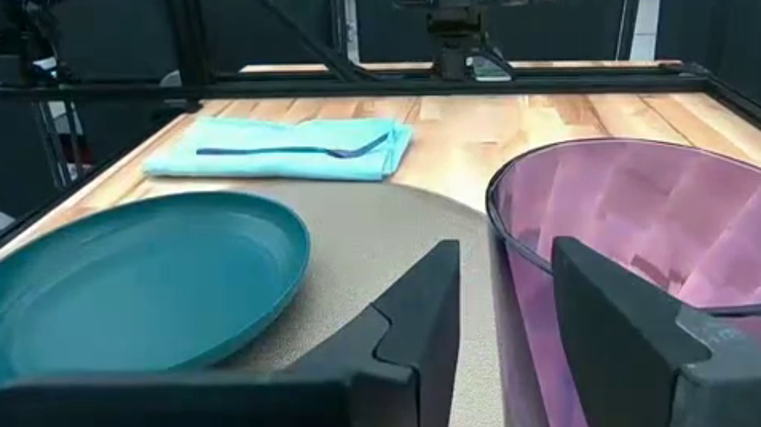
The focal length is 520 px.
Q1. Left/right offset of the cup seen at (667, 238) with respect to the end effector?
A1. Right by 0.061 m.

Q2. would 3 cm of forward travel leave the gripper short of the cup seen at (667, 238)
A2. Yes.

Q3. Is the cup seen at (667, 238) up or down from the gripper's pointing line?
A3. Down.

